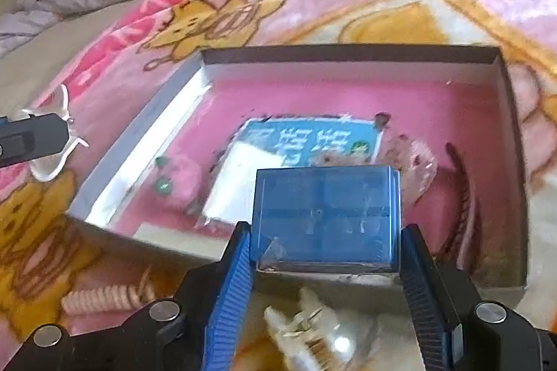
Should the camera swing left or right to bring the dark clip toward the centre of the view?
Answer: right
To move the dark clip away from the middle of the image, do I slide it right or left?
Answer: right
